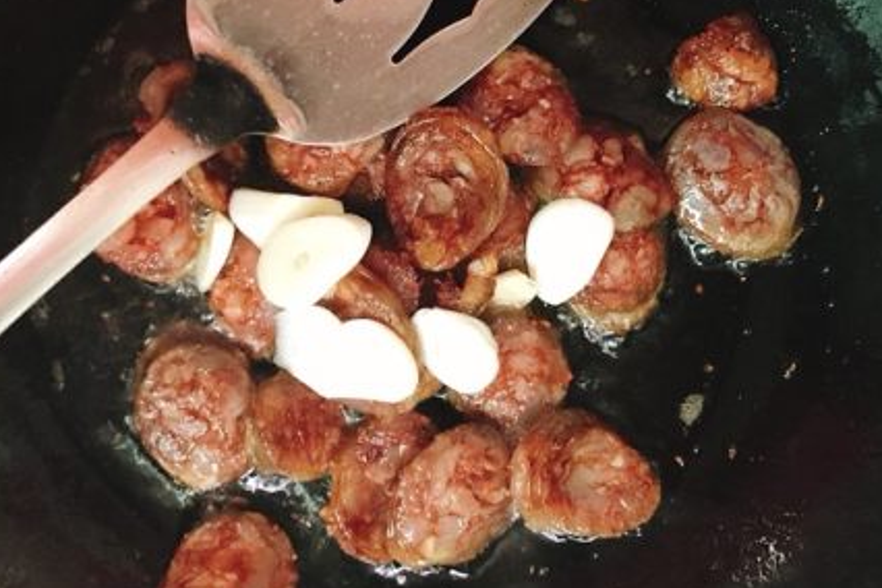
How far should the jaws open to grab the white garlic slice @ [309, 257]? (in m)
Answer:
0.016m
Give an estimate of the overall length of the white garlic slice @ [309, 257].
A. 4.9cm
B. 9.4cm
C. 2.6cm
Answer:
C.
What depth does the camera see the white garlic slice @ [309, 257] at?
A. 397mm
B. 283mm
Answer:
B.
